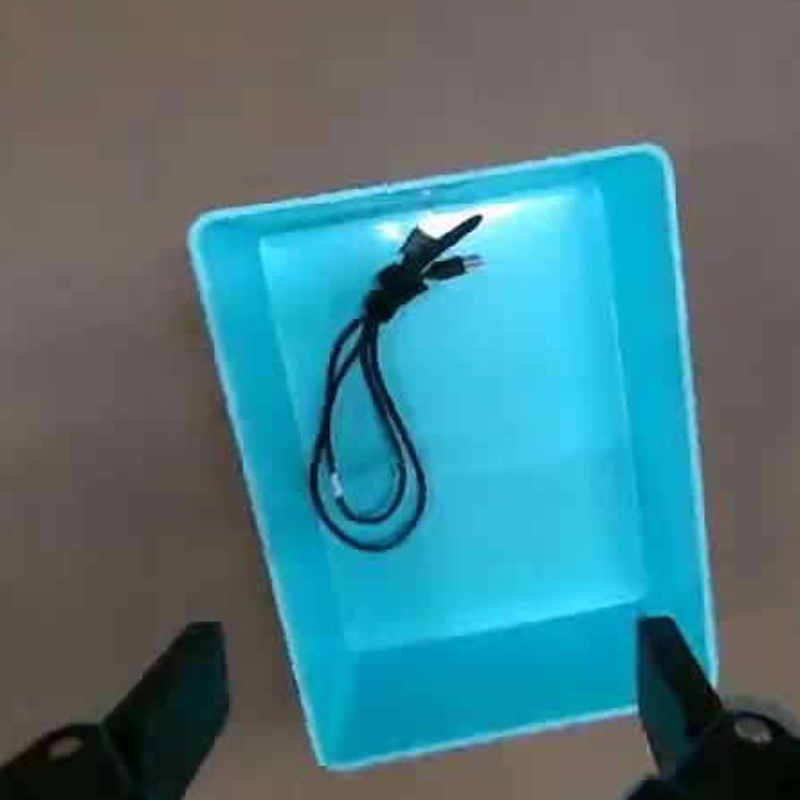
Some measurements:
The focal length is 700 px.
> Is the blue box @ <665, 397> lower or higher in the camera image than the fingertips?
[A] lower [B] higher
B
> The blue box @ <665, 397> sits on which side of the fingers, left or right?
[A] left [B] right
B
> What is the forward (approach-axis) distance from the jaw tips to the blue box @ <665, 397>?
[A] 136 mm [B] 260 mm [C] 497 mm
B
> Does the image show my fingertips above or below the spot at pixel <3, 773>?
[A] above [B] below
A
